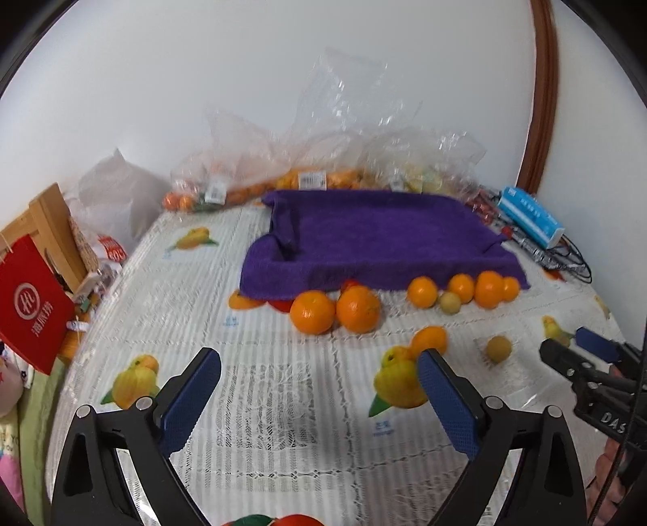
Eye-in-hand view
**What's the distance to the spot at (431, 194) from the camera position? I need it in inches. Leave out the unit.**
16.1

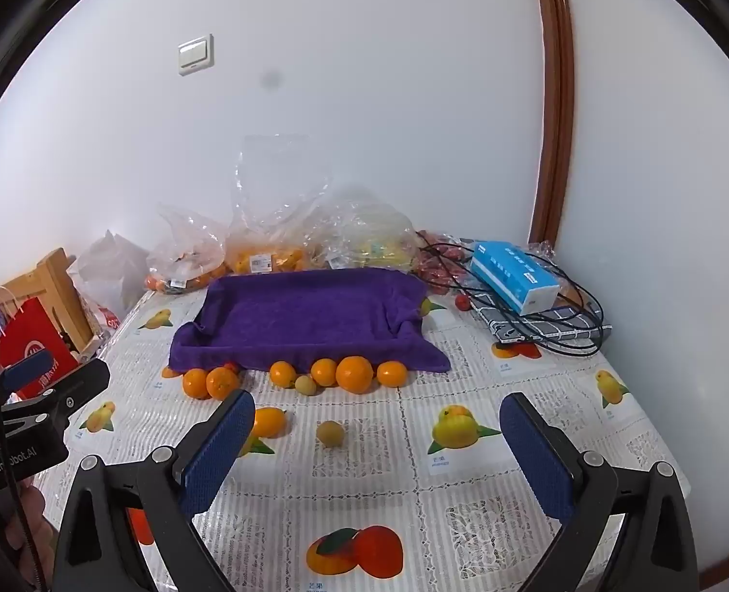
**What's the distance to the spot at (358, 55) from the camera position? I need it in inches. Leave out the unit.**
18.0

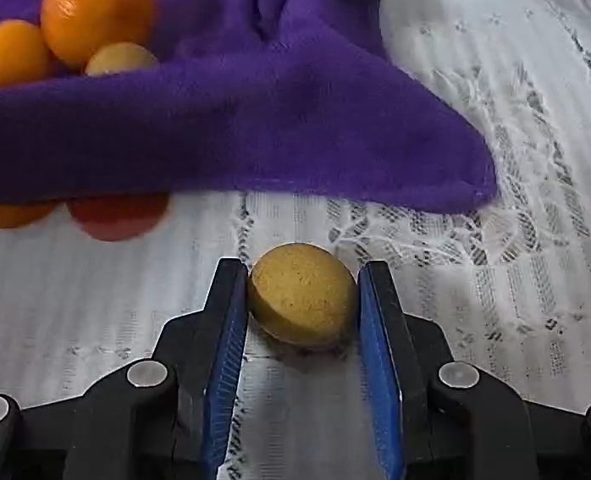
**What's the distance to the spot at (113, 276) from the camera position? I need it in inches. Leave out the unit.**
5.6

